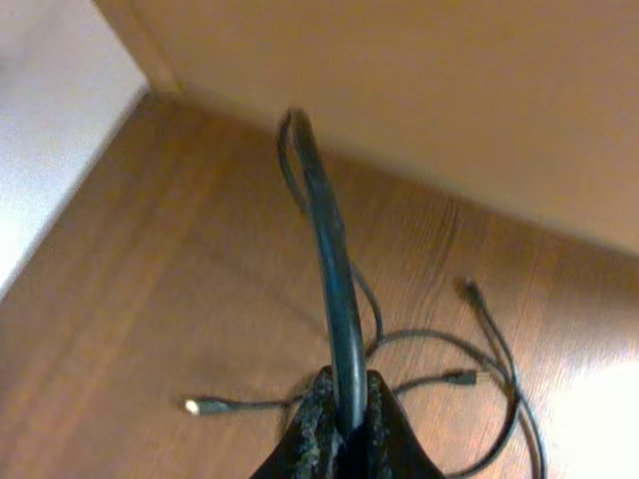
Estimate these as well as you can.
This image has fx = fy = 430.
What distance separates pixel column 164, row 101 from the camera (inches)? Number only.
22.0
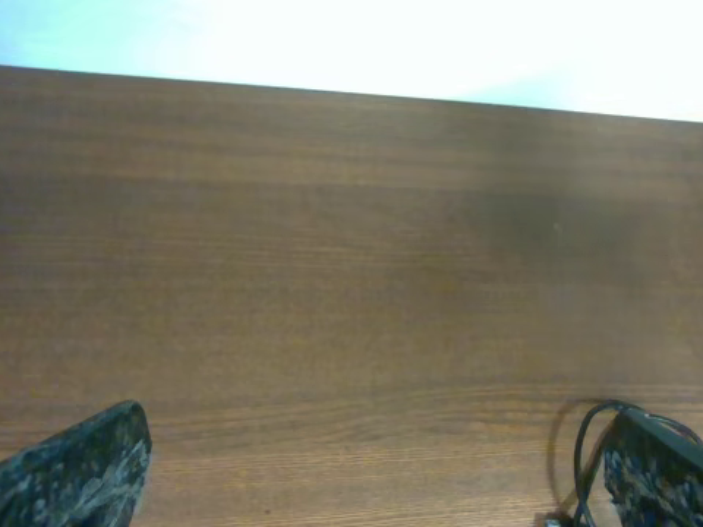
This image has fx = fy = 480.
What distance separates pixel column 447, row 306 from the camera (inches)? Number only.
19.2
